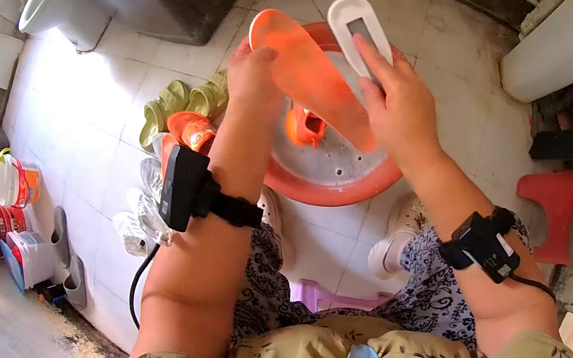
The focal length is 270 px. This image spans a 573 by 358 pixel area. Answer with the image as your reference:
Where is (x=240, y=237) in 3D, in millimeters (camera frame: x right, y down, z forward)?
(-47, 59, 269)

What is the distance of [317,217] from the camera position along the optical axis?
2.501ft

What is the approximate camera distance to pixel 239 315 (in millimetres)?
320

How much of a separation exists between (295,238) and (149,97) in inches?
27.08

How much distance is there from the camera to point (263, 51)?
0.272 meters

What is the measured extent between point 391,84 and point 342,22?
87 millimetres

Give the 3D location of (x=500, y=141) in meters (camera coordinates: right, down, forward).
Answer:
(0.692, -0.114, 0.679)

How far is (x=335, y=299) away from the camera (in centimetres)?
74.0

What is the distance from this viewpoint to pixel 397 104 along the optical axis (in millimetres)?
234

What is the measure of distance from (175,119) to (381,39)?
0.637 m

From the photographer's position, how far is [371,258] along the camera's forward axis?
0.716 meters

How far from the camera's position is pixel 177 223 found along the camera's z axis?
22.1cm

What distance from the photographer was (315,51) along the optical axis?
12.73 inches

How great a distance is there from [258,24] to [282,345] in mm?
344

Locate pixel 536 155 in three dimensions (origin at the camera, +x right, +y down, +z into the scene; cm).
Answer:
(86.4, -6.7, 64.5)

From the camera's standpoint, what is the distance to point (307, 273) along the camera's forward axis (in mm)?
763
